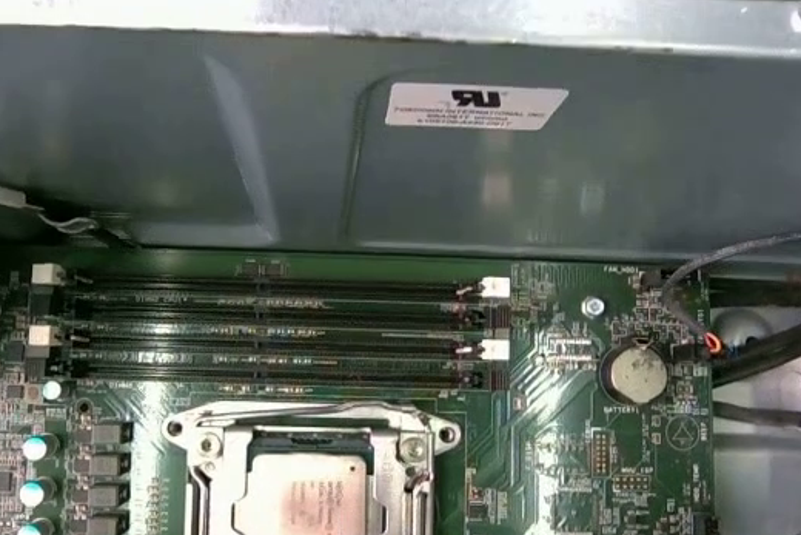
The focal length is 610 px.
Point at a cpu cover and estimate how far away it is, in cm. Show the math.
Pixel: (416, 491)
Edges: (187, 511), (432, 516)
Size in the image = sqrt((432 - 187)**2 + (516 - 511)**2) = 245 px
Physical size ~ 8.2 cm
Distance from the camera = focal length * physical size / size in the image = 610 * 8.2 / 245 = 20.4 cm
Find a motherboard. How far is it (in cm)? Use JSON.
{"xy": [558, 467], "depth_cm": 21.3}
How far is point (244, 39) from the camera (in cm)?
7.0
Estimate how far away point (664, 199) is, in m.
0.157
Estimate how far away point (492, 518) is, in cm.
21.1
